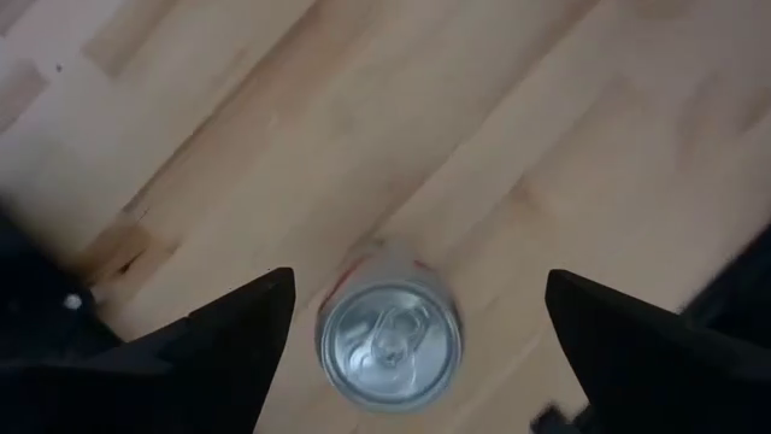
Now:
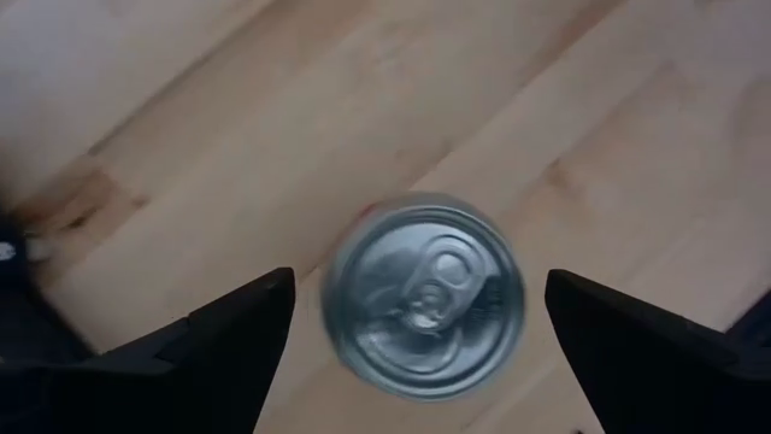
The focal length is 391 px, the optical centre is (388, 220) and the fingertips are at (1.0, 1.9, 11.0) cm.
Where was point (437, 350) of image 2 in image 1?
[401, 376]
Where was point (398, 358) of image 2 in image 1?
[373, 388]
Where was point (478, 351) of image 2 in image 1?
[433, 373]
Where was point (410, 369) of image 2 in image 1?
[382, 395]
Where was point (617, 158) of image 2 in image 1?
[575, 169]
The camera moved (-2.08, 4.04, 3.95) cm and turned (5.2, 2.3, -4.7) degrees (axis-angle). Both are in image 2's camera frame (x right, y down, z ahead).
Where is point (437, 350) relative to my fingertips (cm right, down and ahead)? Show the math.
Match in image 1: (401, 376)
Lens distortion: small
Corrected for the turn = (401, 376) rotated by (-5.2, -2.3, 4.7) degrees = (371, 419)
Disparity in y = 419 - 350 = 69 px
Pixels from centre = 419 - 220 = 199 px
Depth = (focal length · move down - pixels from centre · move ahead) / disparity = (391 · 4.04 - 199 · 3.95) / 69 = (1579.64 - 786.05) / 69 = 793.59 / 69 = 11.5 cm
Right of the camera = (x - centre x) · depth / focal length = (437 - 388) · 11.5 / 391 = 1.4 cm
Down from the camera = (y - centre y) · depth / focal length = (350 - 220) · 11.5 / 391 = 3.8 cm
From the fingertips = (right, down, depth) - fingertips = (1.4, 3.8, 11.5) - (1.0, 1.9, 11.0) = (0.4, 1.9, 0.5) cm
Between the fingers? no
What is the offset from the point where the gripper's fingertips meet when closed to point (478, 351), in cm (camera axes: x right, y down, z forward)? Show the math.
Match in image 1: (433, 373)
Lens distortion: small
Corrected for the turn = (433, 373) rotated by (-5.2, -2.3, 4.7) degrees = (404, 418)
Disparity in x = 404 - 478 = -74 px
Pixels from centre = 404 - 388 = 16 px
Depth = (focal length · move right - pixels from centre · move ahead) / disparity = (391 · (-2.08) - 16 · 3.95) / (-74) = (-813.28 - 63.2) / (-74) = -876.48 / (-74) = 11.8 cm
Right of the camera = (x - centre x) · depth / focal length = (478 - 388) · 11.8 / 391 = 2.7 cm
Down from the camera = (y - centre y) · depth / focal length = (351 - 220) · 11.8 / 391 = 4.0 cm
From the fingertips = (right, down, depth) - fingertips = (2.7, 4.0, 11.8) - (1.0, 1.9, 11.0) = (1.7, 2.1, 0.8) cm
Between the fingers? no
